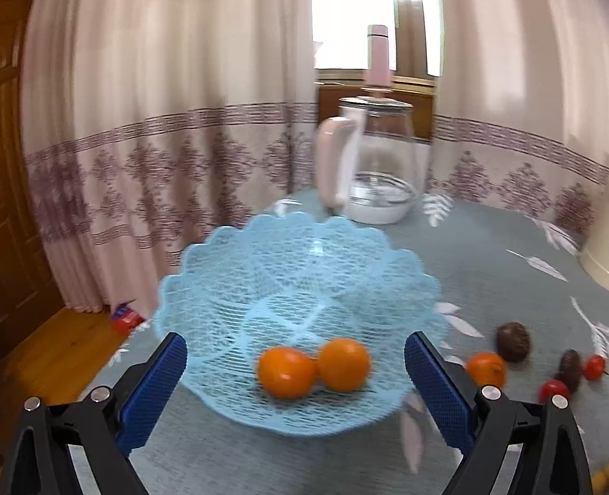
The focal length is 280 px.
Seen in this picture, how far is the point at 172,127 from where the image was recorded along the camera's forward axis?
0.638 m

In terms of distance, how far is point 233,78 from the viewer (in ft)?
1.808

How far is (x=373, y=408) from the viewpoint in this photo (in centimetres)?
14.2

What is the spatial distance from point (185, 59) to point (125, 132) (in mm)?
349

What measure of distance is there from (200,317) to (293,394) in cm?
10.0

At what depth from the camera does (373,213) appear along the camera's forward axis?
0.422m

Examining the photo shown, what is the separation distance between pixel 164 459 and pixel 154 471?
1.2 centimetres

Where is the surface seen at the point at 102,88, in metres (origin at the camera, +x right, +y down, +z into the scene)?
(-0.722, -0.593, 0.689)

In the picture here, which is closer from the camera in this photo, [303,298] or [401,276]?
[401,276]

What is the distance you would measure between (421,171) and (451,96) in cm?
19.1

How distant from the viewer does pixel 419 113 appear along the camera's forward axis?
0.532 meters

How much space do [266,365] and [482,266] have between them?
30.6 cm

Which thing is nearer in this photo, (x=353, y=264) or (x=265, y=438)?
(x=265, y=438)

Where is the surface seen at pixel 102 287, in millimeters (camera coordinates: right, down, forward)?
(-1046, 199, 1158)

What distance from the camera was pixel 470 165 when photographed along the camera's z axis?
51.7 cm

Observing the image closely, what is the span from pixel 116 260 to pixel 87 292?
1.199 ft

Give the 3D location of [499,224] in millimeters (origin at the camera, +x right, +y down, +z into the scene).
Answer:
(358, -46, 420)

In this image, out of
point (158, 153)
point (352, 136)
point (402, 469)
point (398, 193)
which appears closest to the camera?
point (402, 469)

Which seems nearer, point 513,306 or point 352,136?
point 513,306

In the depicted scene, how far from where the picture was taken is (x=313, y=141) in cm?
62.3

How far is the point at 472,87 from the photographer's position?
16.83 inches

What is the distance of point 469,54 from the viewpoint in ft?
1.280

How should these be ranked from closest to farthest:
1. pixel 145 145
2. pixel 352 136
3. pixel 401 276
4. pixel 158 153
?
pixel 401 276 → pixel 352 136 → pixel 158 153 → pixel 145 145
